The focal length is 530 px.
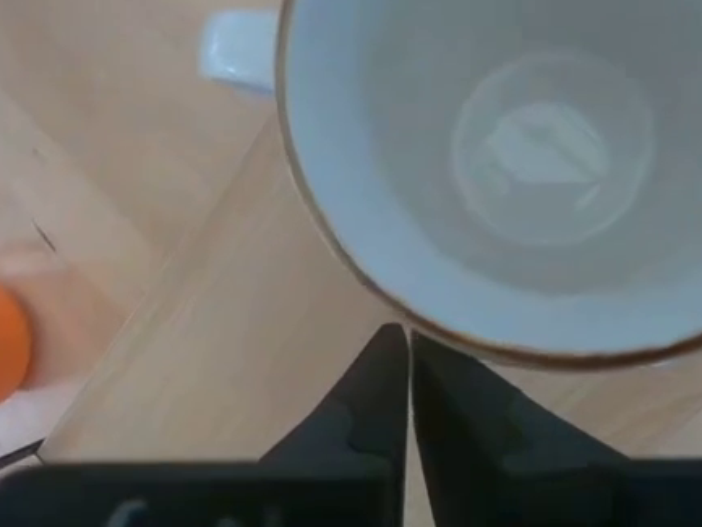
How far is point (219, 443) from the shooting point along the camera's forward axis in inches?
9.81

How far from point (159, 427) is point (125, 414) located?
21mm

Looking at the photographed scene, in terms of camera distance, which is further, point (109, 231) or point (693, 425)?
point (109, 231)

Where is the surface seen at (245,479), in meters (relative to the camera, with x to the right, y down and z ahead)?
(-0.007, 0.014, 0.034)

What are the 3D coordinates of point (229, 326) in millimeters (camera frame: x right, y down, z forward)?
(-56, 29, 245)

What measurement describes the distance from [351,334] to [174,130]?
0.532 feet

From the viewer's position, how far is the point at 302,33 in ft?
0.30

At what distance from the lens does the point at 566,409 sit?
19.7 centimetres

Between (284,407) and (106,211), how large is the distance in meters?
0.17

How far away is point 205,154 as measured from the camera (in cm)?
29.3

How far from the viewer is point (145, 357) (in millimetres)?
261

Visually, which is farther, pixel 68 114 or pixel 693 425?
pixel 68 114

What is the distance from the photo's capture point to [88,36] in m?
0.32

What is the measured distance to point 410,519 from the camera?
219 millimetres

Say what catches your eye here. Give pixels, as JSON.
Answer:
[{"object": "red mug", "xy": [577, 153]}]

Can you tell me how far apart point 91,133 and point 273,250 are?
0.16 meters

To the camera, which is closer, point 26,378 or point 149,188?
point 149,188

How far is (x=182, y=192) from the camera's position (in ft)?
0.98
